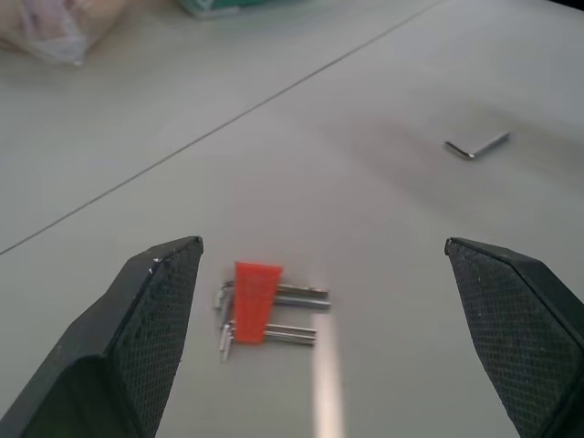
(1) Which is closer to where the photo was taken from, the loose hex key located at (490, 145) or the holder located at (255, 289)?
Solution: the holder
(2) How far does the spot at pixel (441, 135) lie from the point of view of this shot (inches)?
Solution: approximately 13in
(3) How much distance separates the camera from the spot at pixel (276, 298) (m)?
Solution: approximately 0.22m
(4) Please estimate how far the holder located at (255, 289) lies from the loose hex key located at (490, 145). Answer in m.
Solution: approximately 0.26m
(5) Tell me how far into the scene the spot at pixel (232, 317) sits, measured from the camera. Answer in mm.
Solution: approximately 205mm
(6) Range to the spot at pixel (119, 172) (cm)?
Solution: approximately 27cm
